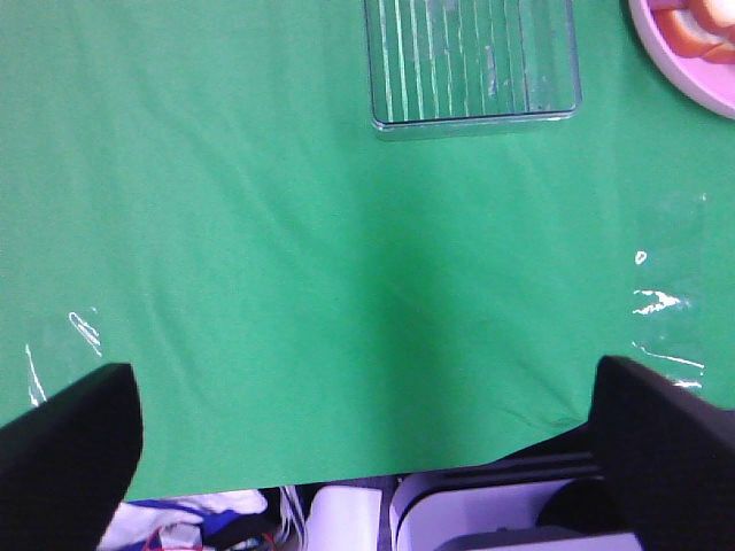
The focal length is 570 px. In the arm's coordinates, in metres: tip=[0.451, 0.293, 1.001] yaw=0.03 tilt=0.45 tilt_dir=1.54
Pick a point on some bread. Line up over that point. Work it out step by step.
Bread: pixel (685, 37)
Going straight down, the gripper lands at: (344, 329)
Error right in the image ≈ 0.229 m
Error up in the image ≈ 0.204 m
Image right, in the arm's axes = (cos(yaw), sin(yaw)) = (cos(0.03), sin(0.03)) = (1.000, 0.030)
Image up, in the arm's axes = (-sin(yaw), cos(yaw)) = (-0.030, 1.000)
Move = error right × image right + error up × image up = 0.229 × (1.000, 0.030) + 0.204 × (-0.030, 1.000) = (0.223, 0.211) m
Goal = tip + move = (0.451, 0.293) + (0.223, 0.211) = (0.674, 0.504) m
Distance to move = √(0.223² + 0.211²) = 0.307 m
Already lined up (within 0.02 m)? 0.307 ≥ 0.02, so no
